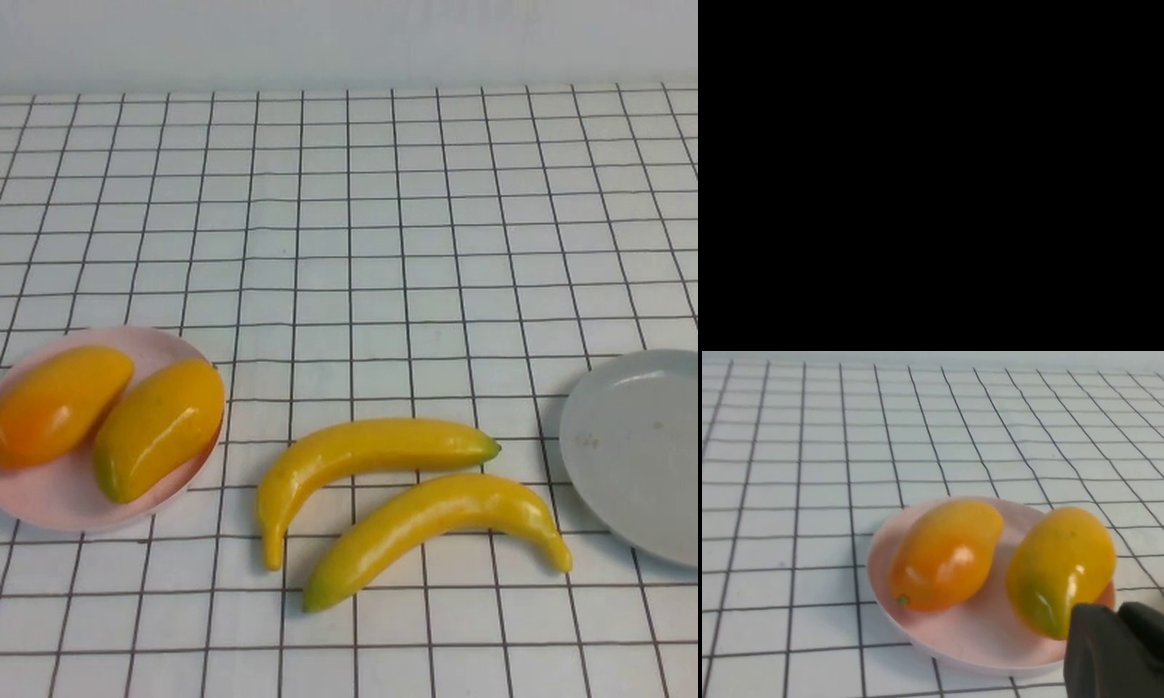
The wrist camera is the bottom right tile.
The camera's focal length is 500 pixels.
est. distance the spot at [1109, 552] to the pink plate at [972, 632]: 0.110 m
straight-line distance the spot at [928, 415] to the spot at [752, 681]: 0.385 m
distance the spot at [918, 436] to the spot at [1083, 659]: 0.492 m
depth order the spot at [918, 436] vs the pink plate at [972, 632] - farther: the spot at [918, 436]
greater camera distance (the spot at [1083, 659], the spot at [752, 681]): the spot at [752, 681]
